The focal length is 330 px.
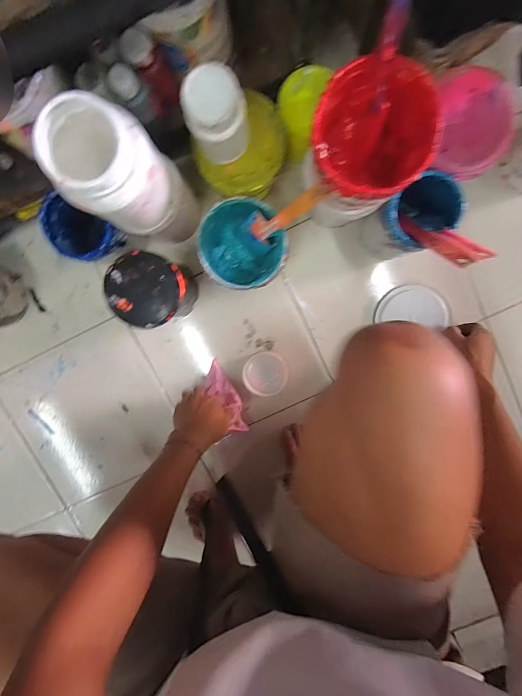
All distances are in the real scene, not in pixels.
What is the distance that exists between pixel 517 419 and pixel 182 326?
25.12 inches

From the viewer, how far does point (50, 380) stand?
617 millimetres

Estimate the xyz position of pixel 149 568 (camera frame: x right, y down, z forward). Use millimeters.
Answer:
(-115, 227, 336)

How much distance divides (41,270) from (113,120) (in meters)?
0.411

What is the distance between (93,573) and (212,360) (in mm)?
374

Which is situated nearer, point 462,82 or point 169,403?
point 462,82

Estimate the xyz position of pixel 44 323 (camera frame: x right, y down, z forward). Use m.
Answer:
(-0.401, -0.045, 0.607)

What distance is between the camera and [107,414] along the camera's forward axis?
637 millimetres

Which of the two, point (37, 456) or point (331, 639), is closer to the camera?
point (331, 639)

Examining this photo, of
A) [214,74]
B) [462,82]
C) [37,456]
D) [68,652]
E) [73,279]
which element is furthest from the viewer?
[37,456]

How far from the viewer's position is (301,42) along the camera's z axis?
50.3cm

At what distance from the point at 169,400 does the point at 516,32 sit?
80.6cm

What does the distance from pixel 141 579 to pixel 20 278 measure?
54.5cm

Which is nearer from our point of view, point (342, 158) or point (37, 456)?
point (342, 158)

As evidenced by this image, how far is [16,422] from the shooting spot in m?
0.640

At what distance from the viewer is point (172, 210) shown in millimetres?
415

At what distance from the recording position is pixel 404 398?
0.258 metres

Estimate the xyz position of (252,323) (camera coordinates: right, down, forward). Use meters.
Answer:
(-0.015, -0.046, 0.608)

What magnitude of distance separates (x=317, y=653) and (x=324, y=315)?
0.466 meters

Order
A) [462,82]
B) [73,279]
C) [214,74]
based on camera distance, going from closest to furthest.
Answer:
[214,74] → [462,82] → [73,279]

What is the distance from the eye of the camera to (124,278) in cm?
46.0

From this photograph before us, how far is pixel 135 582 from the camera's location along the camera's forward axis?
31.5 centimetres

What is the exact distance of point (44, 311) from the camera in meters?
0.604
